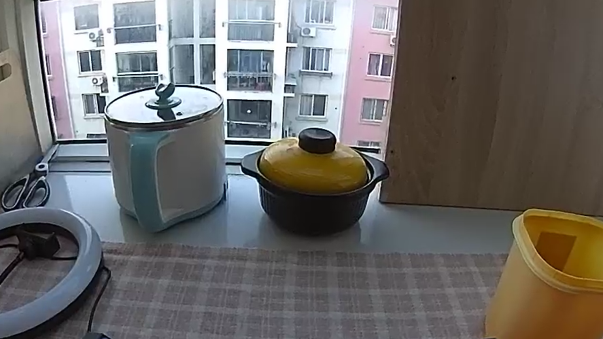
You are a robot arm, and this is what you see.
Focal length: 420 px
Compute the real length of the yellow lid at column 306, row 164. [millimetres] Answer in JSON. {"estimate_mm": 142}
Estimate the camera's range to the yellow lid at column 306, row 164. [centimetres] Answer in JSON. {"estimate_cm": 52.8}
